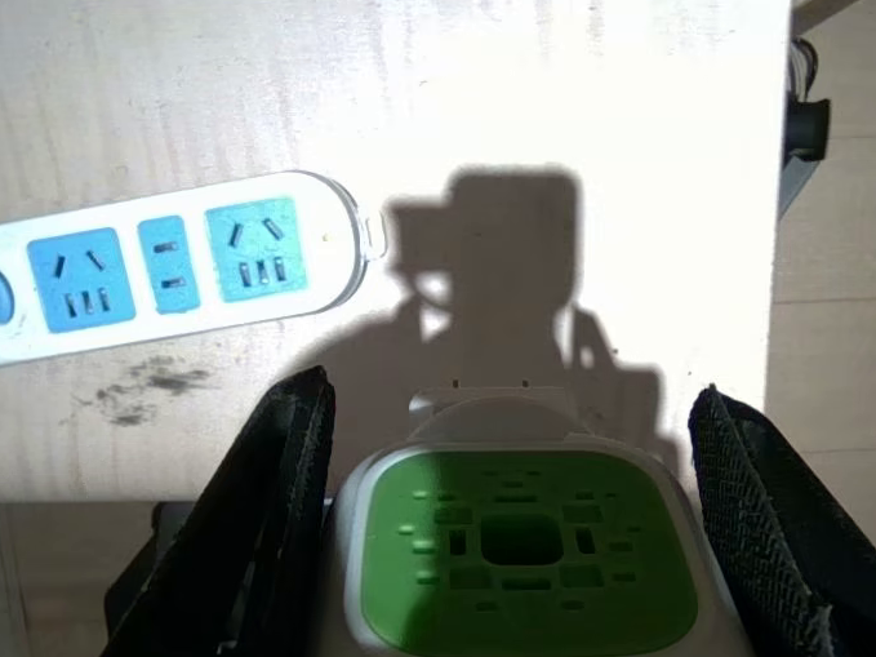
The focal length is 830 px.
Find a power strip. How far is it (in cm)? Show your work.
Pixel: (241, 252)
Endpoints: (129, 201), (153, 338)
Size in the image = √((153 - 129)² + (338 - 201)²) = 139 px
Actual size ≈ 5.4 cm
Distance from the camera = focal length × actual size / size in the image = 830 × 5.4 / 139 = 32.2 cm
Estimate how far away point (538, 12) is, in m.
0.341
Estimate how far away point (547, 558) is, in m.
0.098
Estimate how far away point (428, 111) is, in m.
0.349
